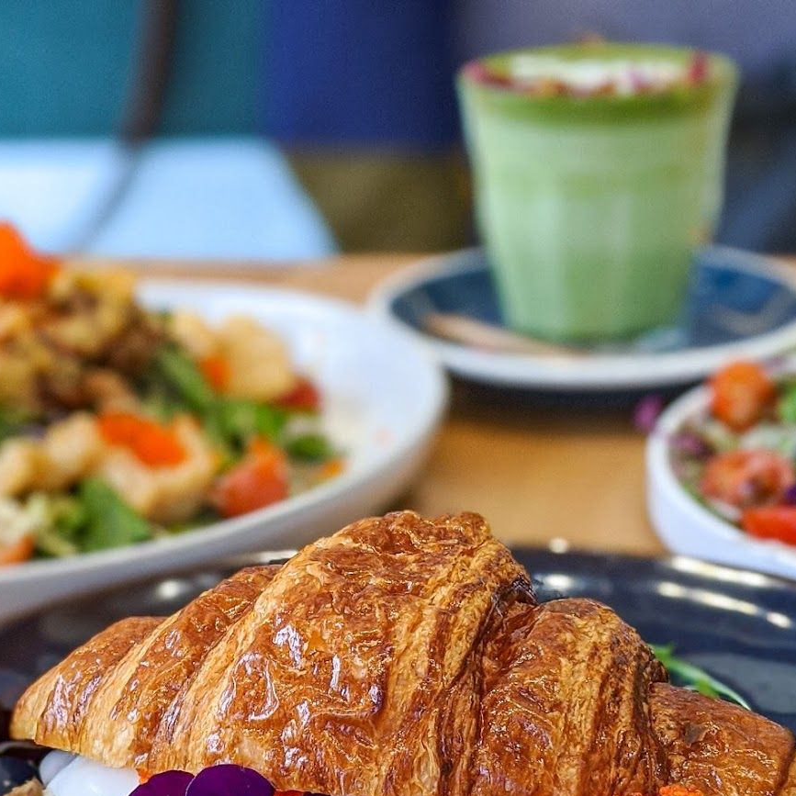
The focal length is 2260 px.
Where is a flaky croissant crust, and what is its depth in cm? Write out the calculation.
Pixel: (417, 687)
Edges: (47, 674), (793, 741)
Span in pixels = sqrt((793 - 47)^2 + (741 - 674)^2) = 749 px
Actual span ≈ 13.7 cm
Depth = focal length * actual span / span in pixels = 2260 * 13.7 / 749 = 41.3 cm
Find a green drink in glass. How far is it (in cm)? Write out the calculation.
Pixel: (597, 180)
Edges: (575, 339), (612, 46)
Span in pixels = sqrt((612 - 575)^2 + (339 - 46)^2) = 295 px
Actual span ≈ 9.9 cm
Depth = focal length * actual span / span in pixels = 2260 * 9.9 / 295 = 75.8 cm
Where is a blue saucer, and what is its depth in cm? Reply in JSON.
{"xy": [649, 361], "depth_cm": 72.9}
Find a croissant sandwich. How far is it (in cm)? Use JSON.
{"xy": [403, 788], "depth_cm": 39.7}
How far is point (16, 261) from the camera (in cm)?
69.5
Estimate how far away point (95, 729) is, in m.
0.430
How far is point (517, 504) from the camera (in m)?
0.673
